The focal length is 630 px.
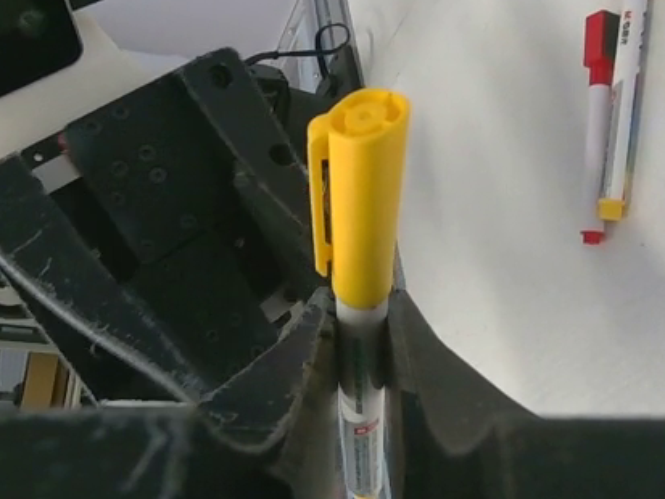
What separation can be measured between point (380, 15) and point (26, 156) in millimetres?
403

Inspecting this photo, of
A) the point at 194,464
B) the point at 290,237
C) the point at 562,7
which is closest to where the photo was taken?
the point at 194,464

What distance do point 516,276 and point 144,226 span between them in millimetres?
192

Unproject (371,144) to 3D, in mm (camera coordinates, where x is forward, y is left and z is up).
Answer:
(87, -5, 15)

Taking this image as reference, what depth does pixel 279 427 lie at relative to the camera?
0.228ft

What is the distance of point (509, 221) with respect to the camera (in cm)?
32.6

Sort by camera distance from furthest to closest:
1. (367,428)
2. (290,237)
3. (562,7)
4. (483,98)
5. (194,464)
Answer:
(483,98)
(562,7)
(290,237)
(367,428)
(194,464)

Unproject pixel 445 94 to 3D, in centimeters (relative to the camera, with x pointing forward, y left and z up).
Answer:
(40.7, -7.5, 10.3)

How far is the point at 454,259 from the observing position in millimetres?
367

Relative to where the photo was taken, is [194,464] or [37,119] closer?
[194,464]

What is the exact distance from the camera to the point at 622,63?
0.26m

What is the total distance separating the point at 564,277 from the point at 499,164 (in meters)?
0.09

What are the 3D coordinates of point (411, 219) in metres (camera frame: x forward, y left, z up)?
(0.422, -0.054, 0.020)

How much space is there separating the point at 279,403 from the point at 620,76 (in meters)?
0.24

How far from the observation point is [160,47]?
82.2 centimetres

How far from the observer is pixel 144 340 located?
165 millimetres

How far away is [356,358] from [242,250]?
0.09 m

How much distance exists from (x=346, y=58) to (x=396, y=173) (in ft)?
1.65

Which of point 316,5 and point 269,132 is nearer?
point 269,132

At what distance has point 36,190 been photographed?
0.18m

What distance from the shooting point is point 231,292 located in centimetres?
19.8

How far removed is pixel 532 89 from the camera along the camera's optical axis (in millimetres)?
324

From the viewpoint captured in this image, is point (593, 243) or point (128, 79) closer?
point (128, 79)
